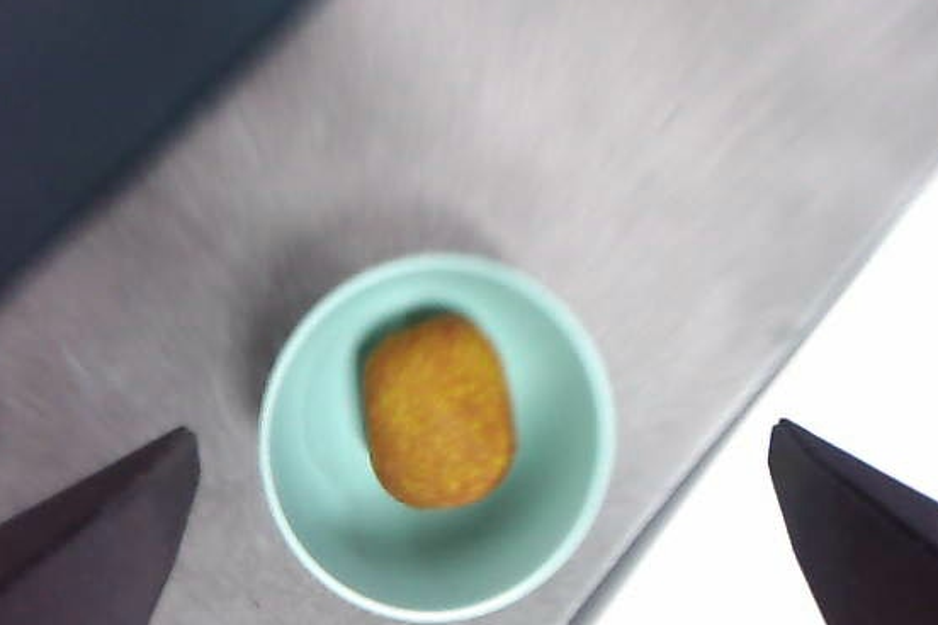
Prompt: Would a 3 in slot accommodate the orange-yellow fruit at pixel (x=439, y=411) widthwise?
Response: yes

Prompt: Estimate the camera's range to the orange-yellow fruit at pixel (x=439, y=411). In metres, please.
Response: 0.282 m

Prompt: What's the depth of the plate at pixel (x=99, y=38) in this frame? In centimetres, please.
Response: 32.2 cm

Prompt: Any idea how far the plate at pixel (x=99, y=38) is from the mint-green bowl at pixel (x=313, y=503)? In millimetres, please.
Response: 210 mm

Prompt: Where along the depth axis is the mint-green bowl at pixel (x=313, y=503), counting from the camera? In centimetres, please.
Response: 28.3 cm

